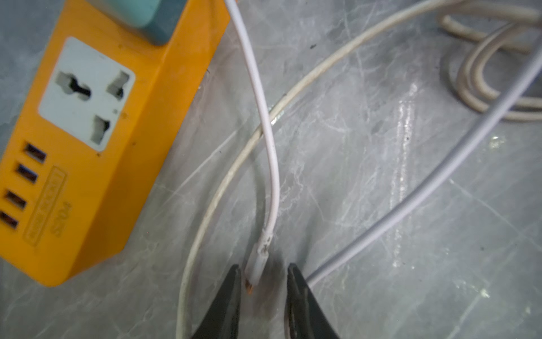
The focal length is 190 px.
Q: How much does the wrist need to advance for the fingertips to be even with the orange power strip at 88,182?
A: I'd say 0.6 centimetres.
Q: How far is the charging plug at 257,264 from me, looking through this camera?
A: That's 9.8 centimetres.
Q: The orange power strip at 88,182 sideways from the fingers: how far?
A: 7.4 centimetres left, approximately.
Q: sideways offset the charging plug at 257,264 vs gripper
A: 0.4 centimetres left, more or less.
Q: Which vertical way does the arm shift, in its camera's picture, to aim straight at the orange power strip at 88,182?
A: I'd say up.
